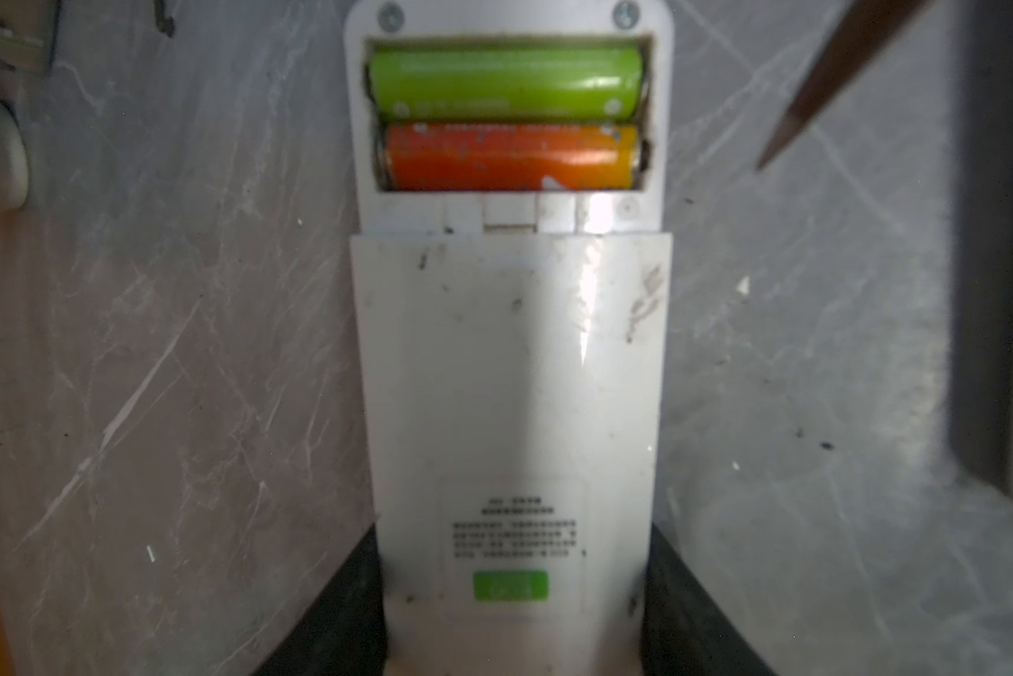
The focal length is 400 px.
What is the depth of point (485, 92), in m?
0.067
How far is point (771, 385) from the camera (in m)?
0.079
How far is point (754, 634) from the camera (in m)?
0.089
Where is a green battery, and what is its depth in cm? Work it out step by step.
Position in the image: (519, 83)
Opposite edges: (369, 86), (644, 83)
Size in the image = √((644 - 369)² + (86 - 83)²) = 275 px
True size ≈ 4.6 cm
Distance = focal length × true size / size in the image = 400 × 4.6 / 275 = 6.7 cm
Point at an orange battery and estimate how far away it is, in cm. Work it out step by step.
Position in the image: (432, 157)
Opposite edges: (380, 157), (641, 157)
Size in the image = 641 - 380 = 261 px
True size ≈ 4.5 cm
Distance = focal length × true size / size in the image = 400 × 4.5 / 261 = 6.9 cm
